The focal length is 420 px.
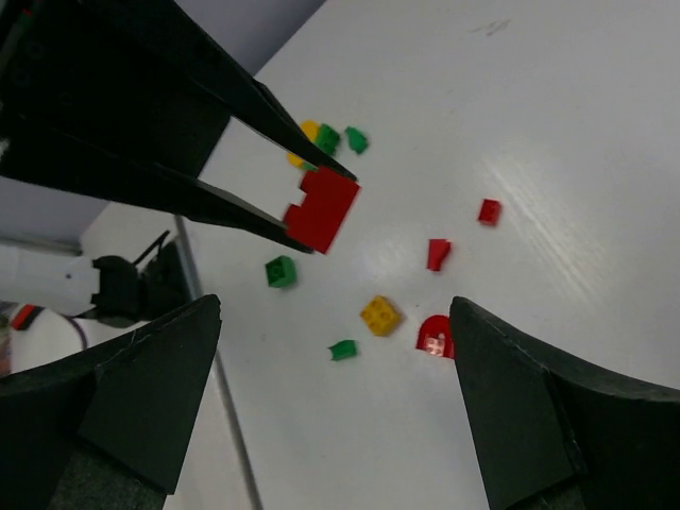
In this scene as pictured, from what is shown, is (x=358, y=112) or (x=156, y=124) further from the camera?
(x=358, y=112)

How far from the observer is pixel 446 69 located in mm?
482

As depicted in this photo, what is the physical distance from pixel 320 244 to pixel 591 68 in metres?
0.375

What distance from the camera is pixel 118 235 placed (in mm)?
790

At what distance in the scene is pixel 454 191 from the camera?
1.464ft

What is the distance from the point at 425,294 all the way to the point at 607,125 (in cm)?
23.2

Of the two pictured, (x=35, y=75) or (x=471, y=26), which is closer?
(x=35, y=75)

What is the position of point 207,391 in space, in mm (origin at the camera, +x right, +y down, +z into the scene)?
(-195, 192, 575)

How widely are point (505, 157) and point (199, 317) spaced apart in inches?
14.85

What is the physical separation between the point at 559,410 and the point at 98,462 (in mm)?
85

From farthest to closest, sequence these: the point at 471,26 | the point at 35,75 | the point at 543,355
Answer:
the point at 471,26 > the point at 35,75 > the point at 543,355

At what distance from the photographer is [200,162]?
214 millimetres

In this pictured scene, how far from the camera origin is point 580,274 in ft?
1.199

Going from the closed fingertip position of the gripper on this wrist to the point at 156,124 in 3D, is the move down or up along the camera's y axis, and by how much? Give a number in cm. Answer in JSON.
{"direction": "up", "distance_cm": 7.4}

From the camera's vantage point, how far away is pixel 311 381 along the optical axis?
495 millimetres

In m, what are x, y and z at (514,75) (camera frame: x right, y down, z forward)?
(0.175, -0.186, 0.436)

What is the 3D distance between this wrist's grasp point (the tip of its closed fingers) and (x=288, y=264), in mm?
391

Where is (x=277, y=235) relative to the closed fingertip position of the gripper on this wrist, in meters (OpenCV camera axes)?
(-0.026, -0.026, 0.037)

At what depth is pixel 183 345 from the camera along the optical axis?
118 millimetres

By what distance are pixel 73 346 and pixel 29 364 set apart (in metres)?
0.174

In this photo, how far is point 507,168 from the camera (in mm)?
421

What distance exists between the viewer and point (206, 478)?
546mm

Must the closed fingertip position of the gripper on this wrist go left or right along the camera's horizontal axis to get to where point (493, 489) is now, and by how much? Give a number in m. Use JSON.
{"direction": "right", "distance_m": 0.042}

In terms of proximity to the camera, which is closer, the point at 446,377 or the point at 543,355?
the point at 543,355

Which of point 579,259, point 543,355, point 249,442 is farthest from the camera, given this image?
point 249,442

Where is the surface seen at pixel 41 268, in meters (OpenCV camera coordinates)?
(-0.350, 0.018, 0.472)

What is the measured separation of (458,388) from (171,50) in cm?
36.7
